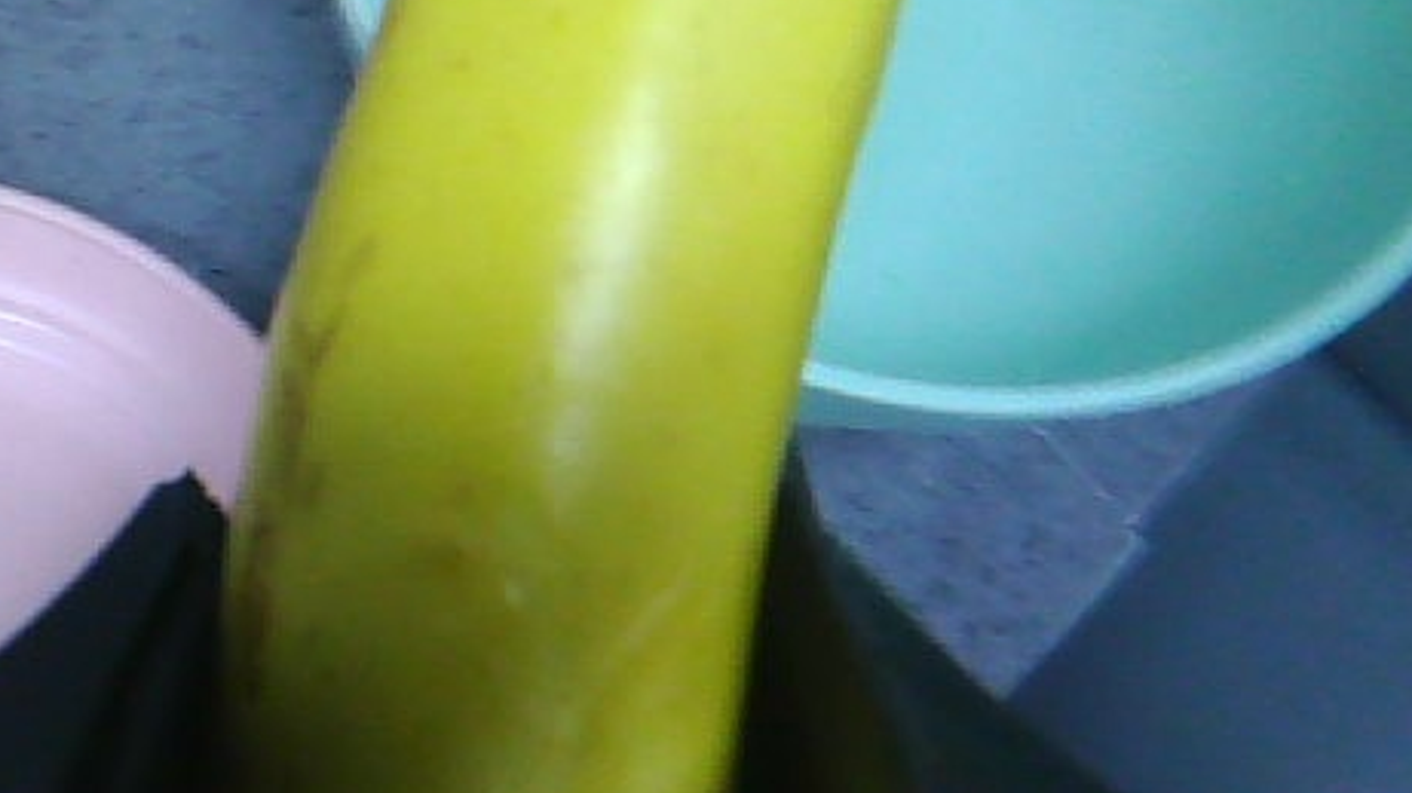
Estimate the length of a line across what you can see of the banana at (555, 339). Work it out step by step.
True size ≈ 3.6 cm
Edge pixels: (288, 286), (796, 387)
Size in pixels = sqrt((796 - 288)^2 + (387 - 286)^2) = 518 px
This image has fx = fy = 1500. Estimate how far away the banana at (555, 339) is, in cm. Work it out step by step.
Distance = focal length * true size / size in pixels = 1500 * 3.6 / 518 = 10.4 cm
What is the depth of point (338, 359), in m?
0.10
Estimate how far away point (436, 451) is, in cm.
9.4
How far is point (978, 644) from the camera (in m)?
0.28
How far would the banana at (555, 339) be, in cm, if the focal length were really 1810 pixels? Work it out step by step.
Distance = focal length * true size / size in pixels = 1810 * 3.6 / 518 = 12.6 cm
